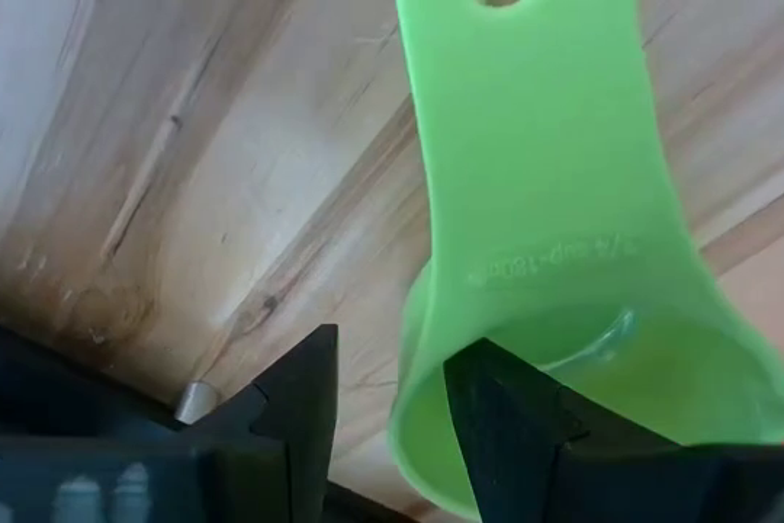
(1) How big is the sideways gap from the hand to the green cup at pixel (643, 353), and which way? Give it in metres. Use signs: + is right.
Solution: +0.060
